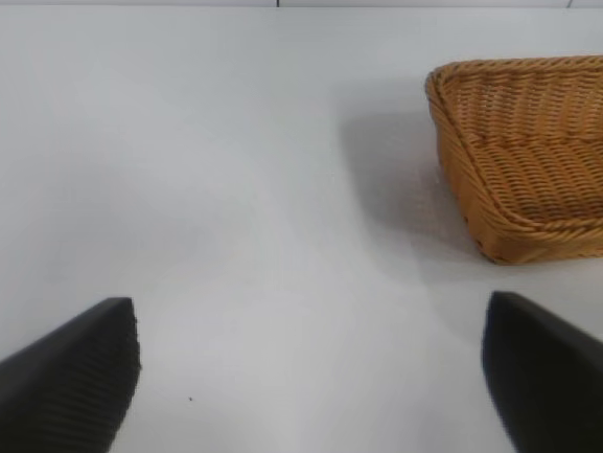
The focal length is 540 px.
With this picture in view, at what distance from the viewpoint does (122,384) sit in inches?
4.57

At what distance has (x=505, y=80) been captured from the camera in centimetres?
48.0

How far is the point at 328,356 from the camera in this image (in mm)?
391

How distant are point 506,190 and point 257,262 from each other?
231mm

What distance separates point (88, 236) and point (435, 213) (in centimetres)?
29.6

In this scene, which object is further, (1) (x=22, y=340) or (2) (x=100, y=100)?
(2) (x=100, y=100)

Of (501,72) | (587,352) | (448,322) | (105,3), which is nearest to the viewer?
(587,352)

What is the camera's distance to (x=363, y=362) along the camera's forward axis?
390 millimetres

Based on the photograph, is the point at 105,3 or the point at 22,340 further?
the point at 105,3

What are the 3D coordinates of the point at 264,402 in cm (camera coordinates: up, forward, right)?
(-11.9, 36.9, -2.5)

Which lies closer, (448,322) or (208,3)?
(448,322)

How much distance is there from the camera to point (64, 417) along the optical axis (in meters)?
0.09

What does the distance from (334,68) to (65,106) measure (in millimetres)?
285

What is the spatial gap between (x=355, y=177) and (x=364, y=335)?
0.533 feet

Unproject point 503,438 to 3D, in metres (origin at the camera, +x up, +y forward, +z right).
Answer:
(-0.141, 0.361, 0.135)

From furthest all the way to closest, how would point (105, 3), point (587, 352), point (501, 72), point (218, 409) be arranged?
point (105, 3)
point (501, 72)
point (218, 409)
point (587, 352)

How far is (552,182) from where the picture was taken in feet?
1.60

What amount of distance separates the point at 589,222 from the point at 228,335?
0.870 ft

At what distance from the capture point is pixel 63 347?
3.72 inches

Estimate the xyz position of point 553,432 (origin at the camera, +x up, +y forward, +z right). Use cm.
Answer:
(-3.6, 9.4, 4.4)

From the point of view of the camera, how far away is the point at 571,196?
48.0 centimetres

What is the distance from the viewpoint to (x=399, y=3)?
0.69 meters

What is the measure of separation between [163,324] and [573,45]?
1.929ft
